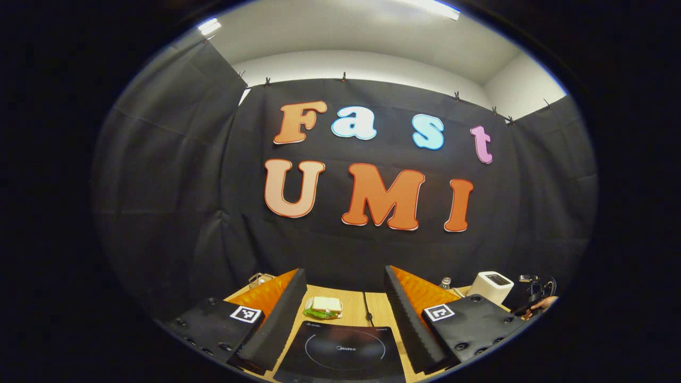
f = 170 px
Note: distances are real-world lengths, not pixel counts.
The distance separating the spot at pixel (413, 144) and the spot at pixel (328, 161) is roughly 42.3 cm.
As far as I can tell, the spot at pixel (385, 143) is 78.1 cm from the camera.
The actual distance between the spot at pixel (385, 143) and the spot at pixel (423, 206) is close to 37.6 cm.
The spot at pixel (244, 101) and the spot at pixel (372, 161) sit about 93.1 cm from each other.
